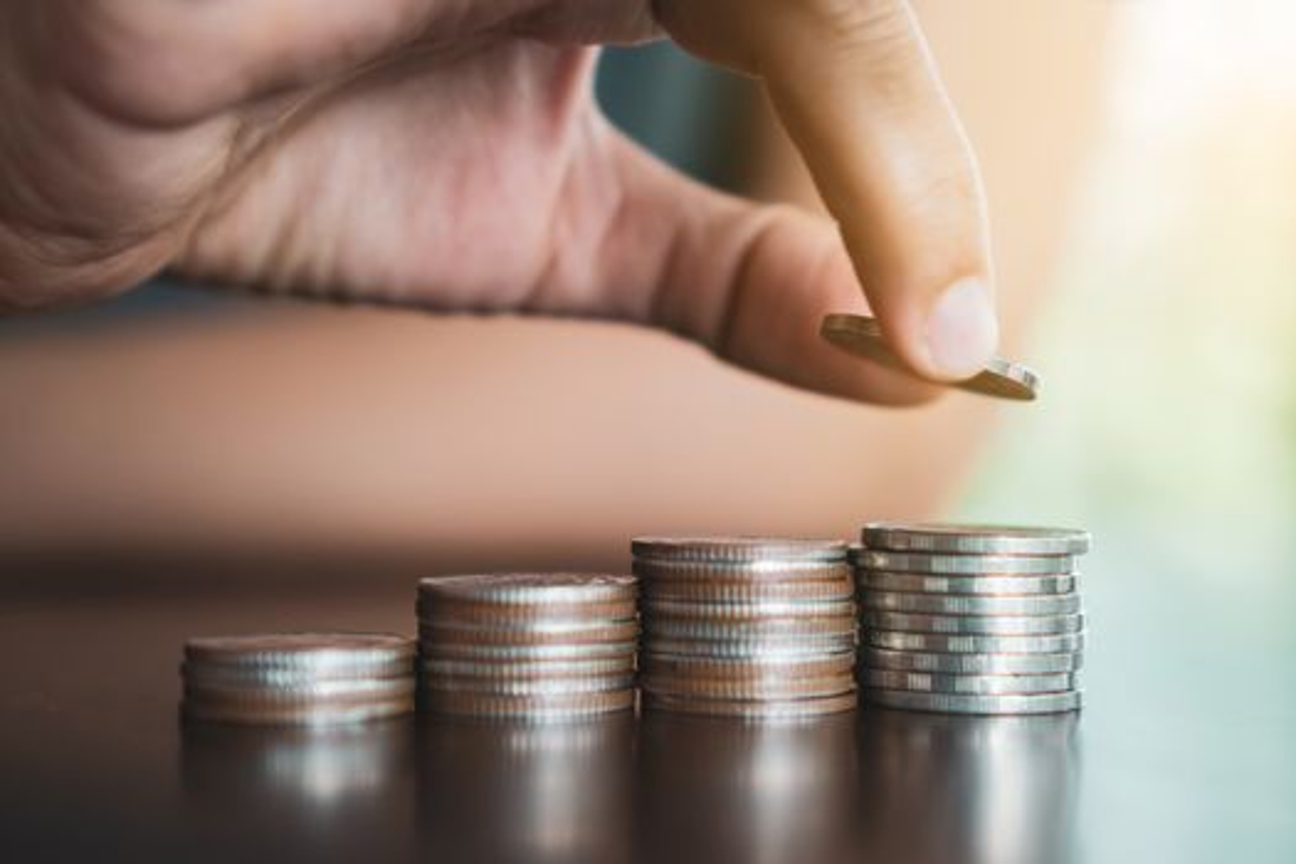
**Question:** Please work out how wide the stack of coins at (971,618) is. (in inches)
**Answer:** 1.0 inches.

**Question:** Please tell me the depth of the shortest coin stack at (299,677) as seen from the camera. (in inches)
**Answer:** 12.3 inches.

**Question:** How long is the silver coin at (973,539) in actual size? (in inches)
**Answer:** 1.0 inches.

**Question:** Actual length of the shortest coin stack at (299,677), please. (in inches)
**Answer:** 0.9 inches.

